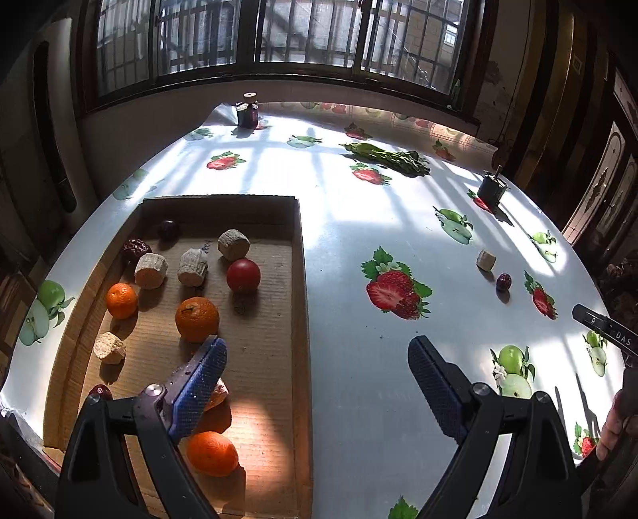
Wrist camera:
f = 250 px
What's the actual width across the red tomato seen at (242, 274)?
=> 2.9 centimeters.
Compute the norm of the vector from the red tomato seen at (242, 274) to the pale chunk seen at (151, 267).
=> 8.9 centimeters.
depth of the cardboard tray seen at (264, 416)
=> 14.4 centimeters.
